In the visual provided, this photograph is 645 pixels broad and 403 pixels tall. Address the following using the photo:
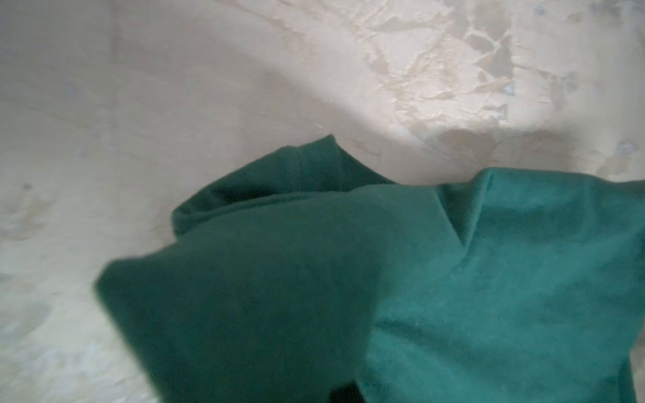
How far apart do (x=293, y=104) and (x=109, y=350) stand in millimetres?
144

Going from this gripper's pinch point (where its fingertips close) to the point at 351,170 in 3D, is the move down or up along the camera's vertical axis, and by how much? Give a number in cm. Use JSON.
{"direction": "up", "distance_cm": 6.4}

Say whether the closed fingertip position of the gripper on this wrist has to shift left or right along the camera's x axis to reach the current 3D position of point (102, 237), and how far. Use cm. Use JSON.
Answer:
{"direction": "left", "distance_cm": 9.6}

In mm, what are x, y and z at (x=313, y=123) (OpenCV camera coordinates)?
(2, -36, 122)

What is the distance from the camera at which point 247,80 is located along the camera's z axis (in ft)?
0.378

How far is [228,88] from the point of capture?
11.4 centimetres

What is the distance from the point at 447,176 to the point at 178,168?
151 millimetres

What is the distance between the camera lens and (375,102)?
128 mm

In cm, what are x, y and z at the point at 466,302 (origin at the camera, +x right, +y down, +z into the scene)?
(8.6, 5.5, 12.4)

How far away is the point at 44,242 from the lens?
0.101 meters

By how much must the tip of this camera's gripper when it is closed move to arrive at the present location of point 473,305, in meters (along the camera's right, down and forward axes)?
(0.091, 0.006, 0.030)

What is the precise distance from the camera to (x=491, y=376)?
0.126 metres

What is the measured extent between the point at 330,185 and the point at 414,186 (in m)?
0.049

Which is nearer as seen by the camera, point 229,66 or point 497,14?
point 229,66

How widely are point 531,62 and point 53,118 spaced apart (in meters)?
0.269

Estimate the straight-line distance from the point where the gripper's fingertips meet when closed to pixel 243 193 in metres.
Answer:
0.063

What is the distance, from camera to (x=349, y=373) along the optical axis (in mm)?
73

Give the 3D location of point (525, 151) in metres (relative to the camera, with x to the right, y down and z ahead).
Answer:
(0.143, -0.027, 0.148)

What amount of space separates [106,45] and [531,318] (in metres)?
0.256

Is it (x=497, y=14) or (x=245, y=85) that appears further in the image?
(x=497, y=14)

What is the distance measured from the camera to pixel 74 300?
104mm

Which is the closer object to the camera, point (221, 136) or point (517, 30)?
point (221, 136)

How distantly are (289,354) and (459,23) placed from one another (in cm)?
18.6

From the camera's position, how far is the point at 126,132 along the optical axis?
106 mm

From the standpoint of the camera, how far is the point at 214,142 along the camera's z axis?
11.3cm
